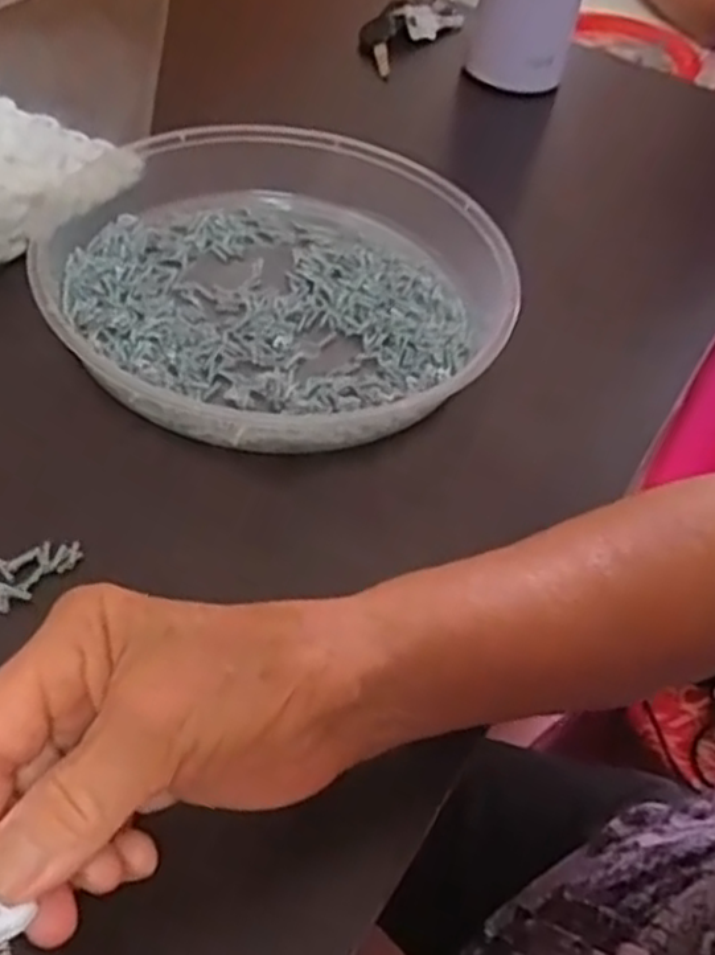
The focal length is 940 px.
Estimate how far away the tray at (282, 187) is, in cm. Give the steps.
Edge pixels: (30, 290), (519, 290)
Physical span ~ 24.9 cm
Span in the image = 519 - 30 = 489 px
Depth = focal length * physical span / span in the image = 940 * 24.9 / 489 = 47.9 cm
